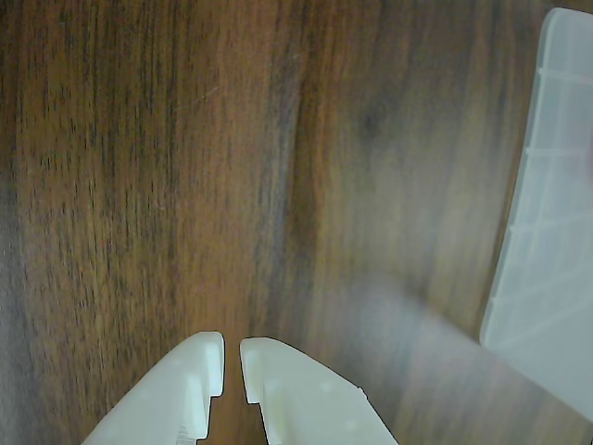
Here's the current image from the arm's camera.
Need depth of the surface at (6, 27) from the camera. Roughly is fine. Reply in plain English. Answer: Measured from the camera, the surface at (6, 27) is 0.12 meters away.
